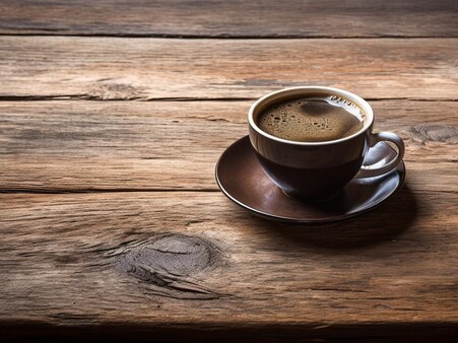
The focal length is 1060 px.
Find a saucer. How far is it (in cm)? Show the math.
Pixel: (291, 209)
Endpoints: (216, 181), (395, 191)
Span in pixels = sqrt((395 - 216)^2 + (191 - 181)^2) = 179 px
Physical span: about 13.7 cm
Distance from the camera = focal length * physical span / span in pixels = 1060 * 13.7 / 179 = 81.1 cm
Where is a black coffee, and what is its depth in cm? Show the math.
Pixel: (312, 119)
Endpoints: (256, 120), (364, 117)
Span in pixels = sqrt((364 - 256)^2 + (120 - 117)^2) = 108 px
Physical span: about 8.3 cm
Distance from the camera = focal length * physical span / span in pixels = 1060 * 8.3 / 108 = 81.5 cm
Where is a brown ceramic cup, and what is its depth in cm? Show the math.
Pixel: (319, 155)
Endpoints: (252, 143), (400, 159)
Span in pixels = sqrt((400 - 252)^2 + (159 - 143)^2) = 149 px
Physical span: about 11.0 cm
Distance from the camera = focal length * physical span / span in pixels = 1060 * 11.0 / 149 = 78.3 cm
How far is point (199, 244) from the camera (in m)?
0.766
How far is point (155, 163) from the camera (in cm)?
86.4
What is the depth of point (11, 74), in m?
1.036
